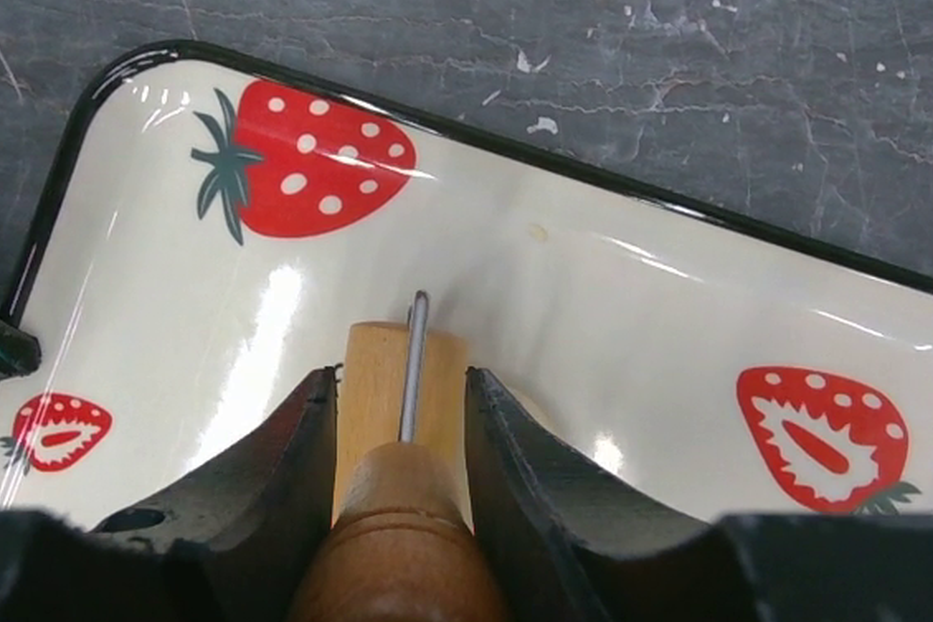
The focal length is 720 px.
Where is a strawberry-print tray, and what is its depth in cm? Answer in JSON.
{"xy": [780, 378], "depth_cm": 24.4}
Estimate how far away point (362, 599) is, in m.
0.079
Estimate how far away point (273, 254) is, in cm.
26.9
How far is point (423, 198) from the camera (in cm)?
26.3
